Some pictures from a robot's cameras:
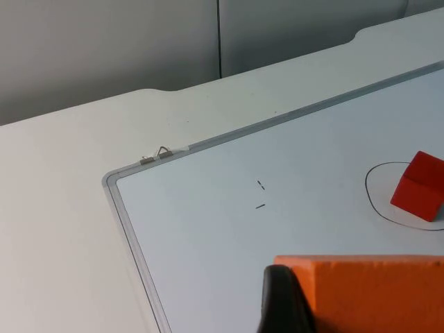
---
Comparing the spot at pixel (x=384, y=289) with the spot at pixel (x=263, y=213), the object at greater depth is the spot at pixel (x=263, y=213).
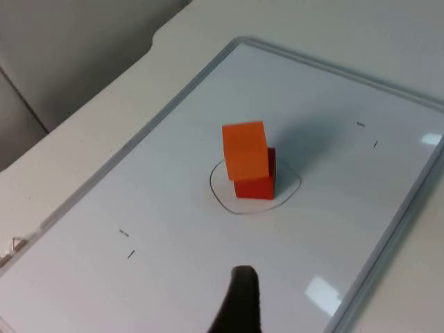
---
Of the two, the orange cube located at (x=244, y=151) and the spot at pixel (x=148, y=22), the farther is the spot at pixel (x=148, y=22).
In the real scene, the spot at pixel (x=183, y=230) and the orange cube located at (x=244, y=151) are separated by 141 millimetres, point to point.
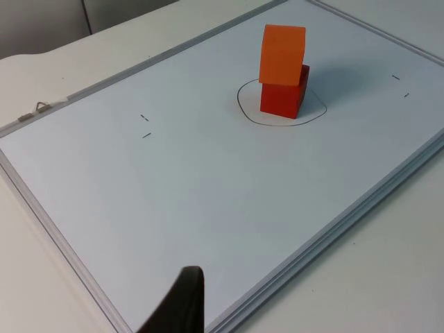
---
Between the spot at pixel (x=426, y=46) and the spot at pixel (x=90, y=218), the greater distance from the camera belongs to the spot at pixel (x=426, y=46).
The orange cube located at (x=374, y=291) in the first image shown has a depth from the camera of 102 millimetres.
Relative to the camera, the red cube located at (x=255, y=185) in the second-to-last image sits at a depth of 531 millimetres.
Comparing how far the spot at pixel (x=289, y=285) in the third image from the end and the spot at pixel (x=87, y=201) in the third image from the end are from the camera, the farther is the spot at pixel (x=87, y=201) in the third image from the end.
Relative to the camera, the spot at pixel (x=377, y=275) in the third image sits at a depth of 421 millimetres.
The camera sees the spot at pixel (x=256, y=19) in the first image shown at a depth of 741 millimetres.
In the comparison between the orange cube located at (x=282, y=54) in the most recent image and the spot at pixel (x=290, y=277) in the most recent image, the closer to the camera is the spot at pixel (x=290, y=277) in the most recent image.
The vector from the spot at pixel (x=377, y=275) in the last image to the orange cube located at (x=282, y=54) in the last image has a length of 262 millimetres.
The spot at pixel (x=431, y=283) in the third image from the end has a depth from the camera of 102 millimetres.
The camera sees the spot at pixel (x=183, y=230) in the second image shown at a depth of 547 millimetres.
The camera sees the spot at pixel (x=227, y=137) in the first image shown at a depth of 611 millimetres.
